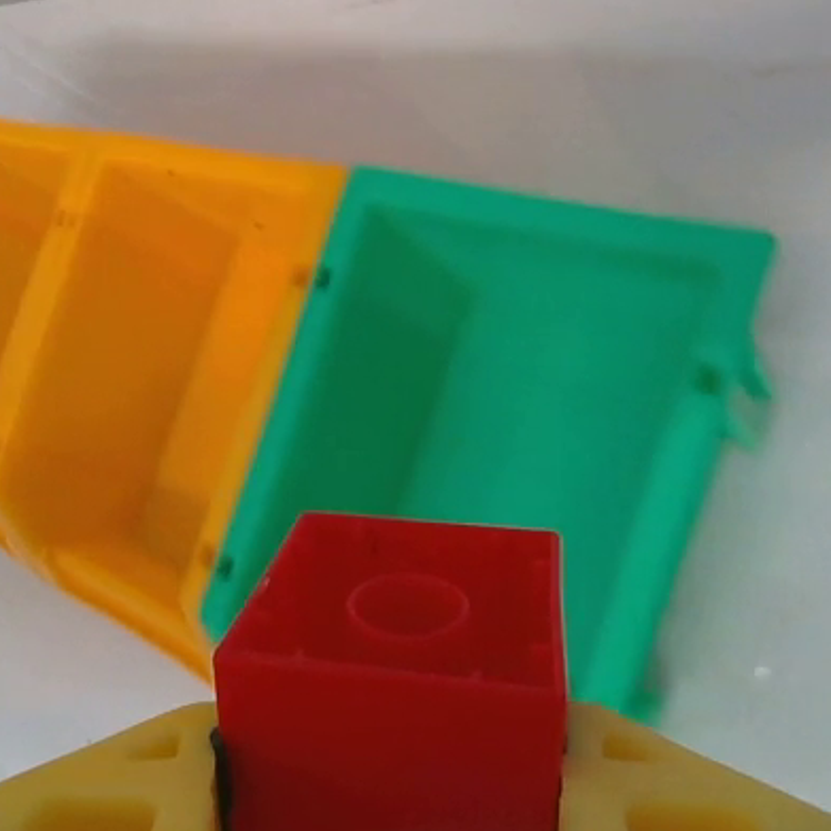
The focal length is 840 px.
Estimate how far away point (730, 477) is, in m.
0.253
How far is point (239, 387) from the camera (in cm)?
35.1
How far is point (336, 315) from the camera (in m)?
0.244
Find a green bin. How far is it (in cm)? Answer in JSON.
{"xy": [551, 232], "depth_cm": 21.1}
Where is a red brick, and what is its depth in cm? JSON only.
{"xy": [392, 734], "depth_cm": 7.2}
